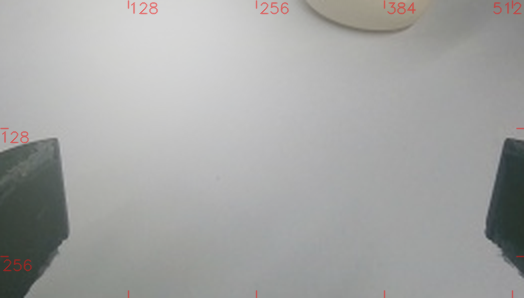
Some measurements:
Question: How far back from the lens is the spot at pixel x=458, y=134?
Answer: approximately 10.2 in

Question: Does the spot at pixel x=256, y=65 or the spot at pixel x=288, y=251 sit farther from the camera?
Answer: the spot at pixel x=256, y=65

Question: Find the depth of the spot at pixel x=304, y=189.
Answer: approximately 8.4 in

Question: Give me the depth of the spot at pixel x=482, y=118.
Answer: approximately 10.7 in

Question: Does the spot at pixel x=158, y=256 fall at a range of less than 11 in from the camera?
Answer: yes

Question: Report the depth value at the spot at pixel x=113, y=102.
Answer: approximately 9.4 in

